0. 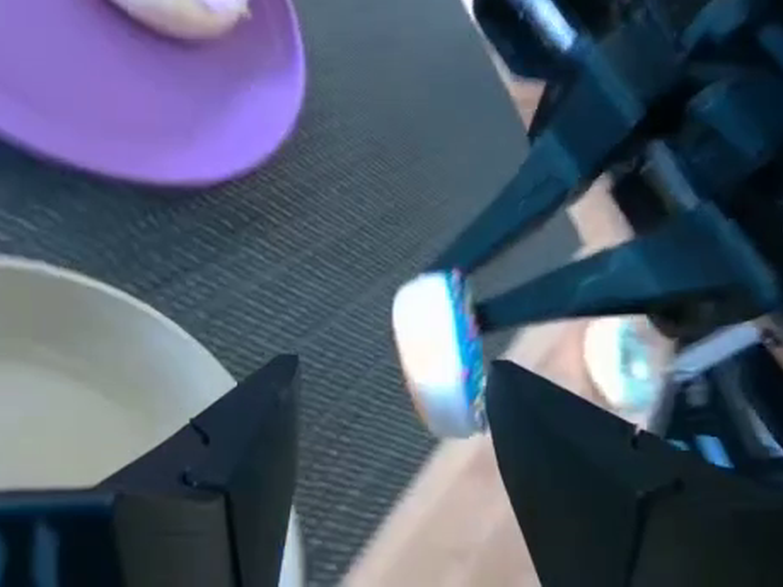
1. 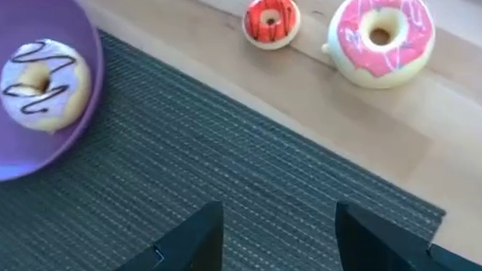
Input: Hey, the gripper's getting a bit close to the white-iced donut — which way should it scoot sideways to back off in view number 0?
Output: Right
